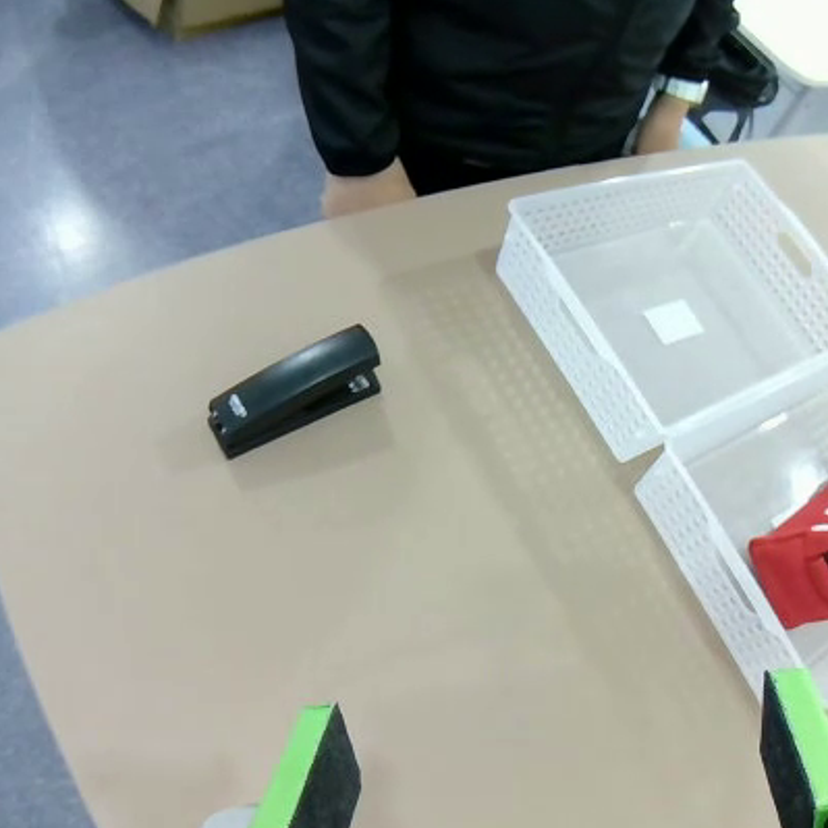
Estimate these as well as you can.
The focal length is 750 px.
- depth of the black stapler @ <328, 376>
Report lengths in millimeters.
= 468
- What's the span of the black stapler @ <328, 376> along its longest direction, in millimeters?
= 116
